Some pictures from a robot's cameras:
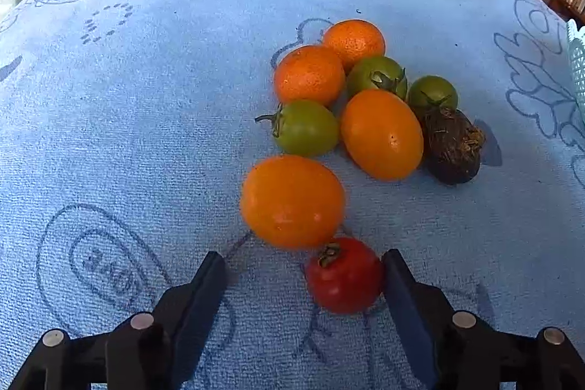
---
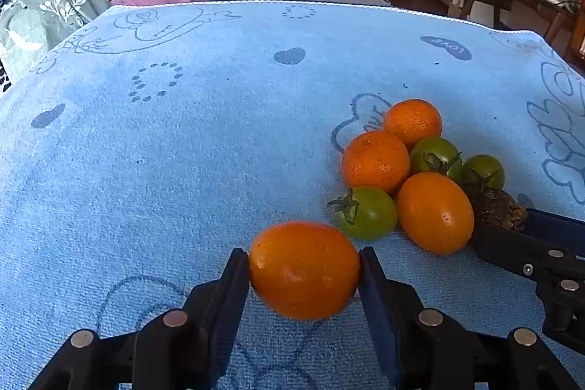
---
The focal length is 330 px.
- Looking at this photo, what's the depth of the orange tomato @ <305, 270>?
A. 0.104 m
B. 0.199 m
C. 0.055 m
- A
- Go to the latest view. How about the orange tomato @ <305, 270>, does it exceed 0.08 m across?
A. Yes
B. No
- B
